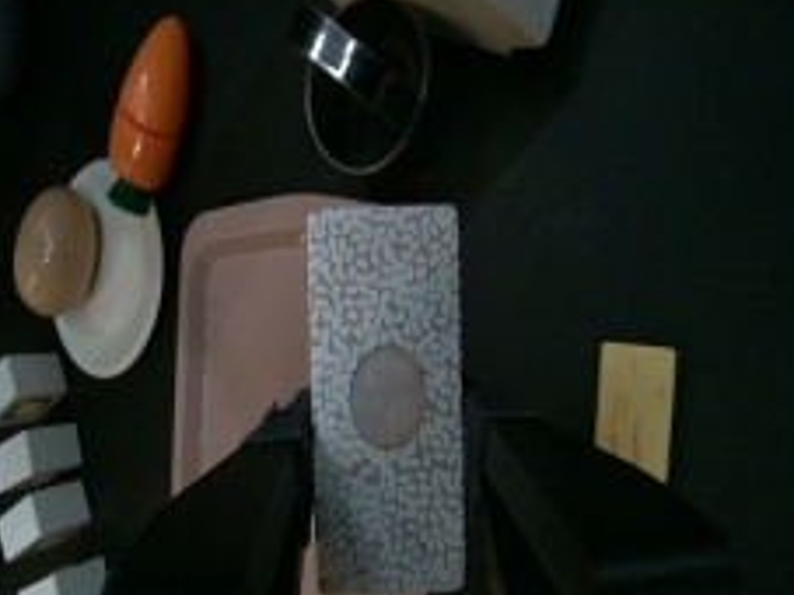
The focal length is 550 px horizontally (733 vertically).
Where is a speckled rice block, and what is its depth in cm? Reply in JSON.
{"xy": [390, 390], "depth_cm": 12.2}
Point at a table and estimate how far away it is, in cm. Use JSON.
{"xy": [697, 180], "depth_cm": 21.4}
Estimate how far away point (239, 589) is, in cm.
7.2
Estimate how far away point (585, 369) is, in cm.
23.1
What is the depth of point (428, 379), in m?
0.122
